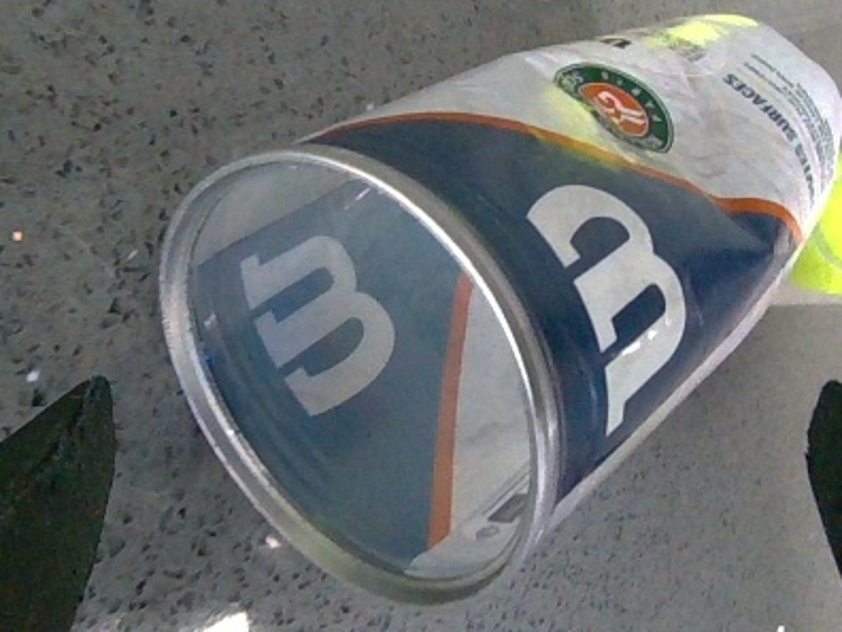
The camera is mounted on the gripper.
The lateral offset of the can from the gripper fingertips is 2.3 centimetres to the right.
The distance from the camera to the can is 12.4 centimetres.
